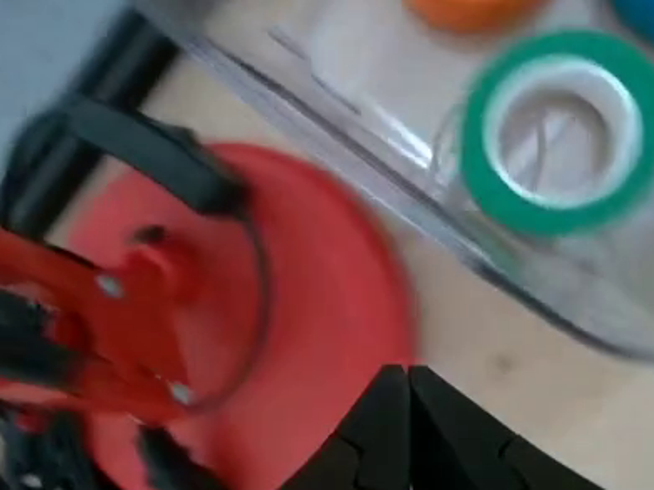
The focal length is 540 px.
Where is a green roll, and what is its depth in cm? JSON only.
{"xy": [584, 64], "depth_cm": 15.5}
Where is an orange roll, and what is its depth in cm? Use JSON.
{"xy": [460, 7], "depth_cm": 17.7}
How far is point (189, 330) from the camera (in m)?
0.195
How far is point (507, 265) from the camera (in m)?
0.195
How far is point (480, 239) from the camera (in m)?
0.196
